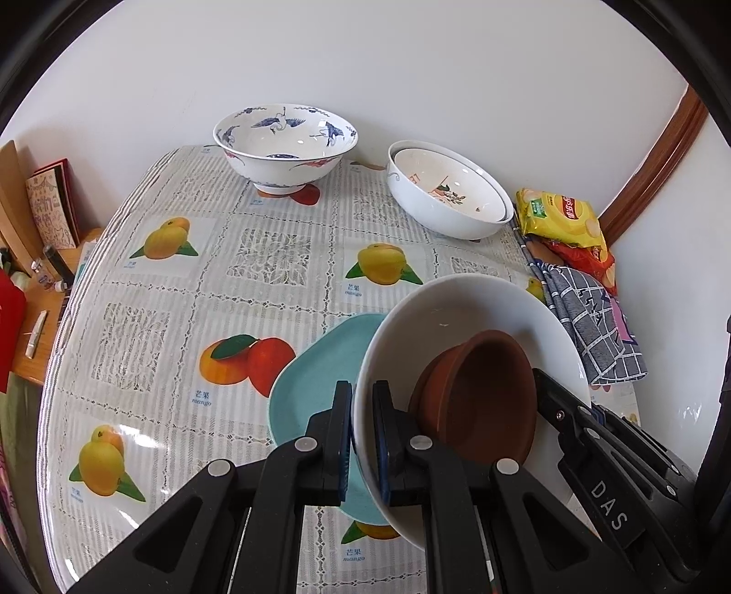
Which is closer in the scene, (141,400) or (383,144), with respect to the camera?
(141,400)

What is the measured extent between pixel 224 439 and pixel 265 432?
0.112 ft

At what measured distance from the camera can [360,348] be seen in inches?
8.81

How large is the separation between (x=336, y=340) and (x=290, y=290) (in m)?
0.079

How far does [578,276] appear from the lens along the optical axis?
35.7 centimetres

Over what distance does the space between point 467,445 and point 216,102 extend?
0.514m

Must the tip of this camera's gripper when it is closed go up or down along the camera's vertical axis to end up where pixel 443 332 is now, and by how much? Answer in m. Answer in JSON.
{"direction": "up", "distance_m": 0.028}

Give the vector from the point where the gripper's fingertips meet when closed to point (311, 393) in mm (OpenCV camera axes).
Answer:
(-37, 22, 74)

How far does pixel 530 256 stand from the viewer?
405mm

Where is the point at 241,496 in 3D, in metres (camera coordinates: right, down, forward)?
(-0.032, 0.049, 0.060)

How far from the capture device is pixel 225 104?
0.995ft

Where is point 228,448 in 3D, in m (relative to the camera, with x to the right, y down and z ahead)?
(-0.101, 0.099, 0.181)

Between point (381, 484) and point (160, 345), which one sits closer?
point (381, 484)

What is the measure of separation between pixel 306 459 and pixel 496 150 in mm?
547

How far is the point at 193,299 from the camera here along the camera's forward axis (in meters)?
0.228

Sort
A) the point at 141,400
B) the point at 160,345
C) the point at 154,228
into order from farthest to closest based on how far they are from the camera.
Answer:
the point at 154,228
the point at 160,345
the point at 141,400

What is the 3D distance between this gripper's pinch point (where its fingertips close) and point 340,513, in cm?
12.5

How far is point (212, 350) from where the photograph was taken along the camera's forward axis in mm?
214

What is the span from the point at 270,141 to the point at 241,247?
19.3 cm

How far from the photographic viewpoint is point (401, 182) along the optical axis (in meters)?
0.303

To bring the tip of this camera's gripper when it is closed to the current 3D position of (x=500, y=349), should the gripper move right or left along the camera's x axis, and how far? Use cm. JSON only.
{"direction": "right", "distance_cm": 6.3}

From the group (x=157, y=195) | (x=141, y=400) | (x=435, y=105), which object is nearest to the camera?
(x=141, y=400)

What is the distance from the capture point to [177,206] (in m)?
0.276

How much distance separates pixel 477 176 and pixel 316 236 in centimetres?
29.1

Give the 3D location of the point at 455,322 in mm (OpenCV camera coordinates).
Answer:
(46, 2, 130)

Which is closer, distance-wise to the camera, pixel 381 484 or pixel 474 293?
pixel 381 484

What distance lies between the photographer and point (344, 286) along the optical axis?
277 mm
